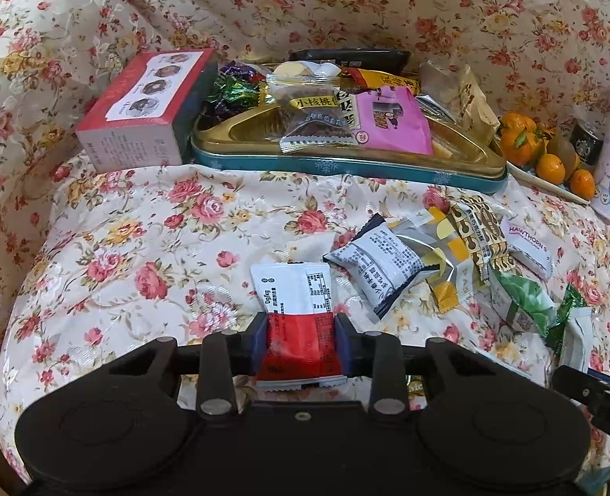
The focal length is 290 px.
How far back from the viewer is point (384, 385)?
0.069 meters

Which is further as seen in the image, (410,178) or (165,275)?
(410,178)

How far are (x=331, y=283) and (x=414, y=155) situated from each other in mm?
127

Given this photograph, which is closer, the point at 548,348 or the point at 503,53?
the point at 548,348

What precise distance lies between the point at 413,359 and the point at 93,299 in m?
0.195

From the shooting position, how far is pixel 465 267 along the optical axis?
0.183 metres

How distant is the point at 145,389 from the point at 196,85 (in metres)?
0.248

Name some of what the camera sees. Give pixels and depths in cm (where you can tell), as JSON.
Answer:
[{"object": "clear walnut-snack bag", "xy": [315, 112]}, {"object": "red-and-white packet", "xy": [297, 310], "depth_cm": 15.6}, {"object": "tin", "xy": [341, 168], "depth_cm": 22.1}]

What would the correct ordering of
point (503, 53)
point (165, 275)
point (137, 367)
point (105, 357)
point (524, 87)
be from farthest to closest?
point (524, 87)
point (503, 53)
point (165, 275)
point (105, 357)
point (137, 367)

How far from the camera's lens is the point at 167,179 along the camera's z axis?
0.223 metres

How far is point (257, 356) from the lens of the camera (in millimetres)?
102

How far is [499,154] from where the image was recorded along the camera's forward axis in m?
0.242

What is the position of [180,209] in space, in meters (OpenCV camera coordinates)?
(-0.096, -0.030, 0.213)

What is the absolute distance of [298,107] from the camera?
20.5 cm

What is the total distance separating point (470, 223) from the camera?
196 millimetres

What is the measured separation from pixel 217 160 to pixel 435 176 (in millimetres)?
178

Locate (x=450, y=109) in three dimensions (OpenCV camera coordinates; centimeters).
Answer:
(15.0, -14.3, 25.2)

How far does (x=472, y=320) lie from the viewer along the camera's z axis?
173mm
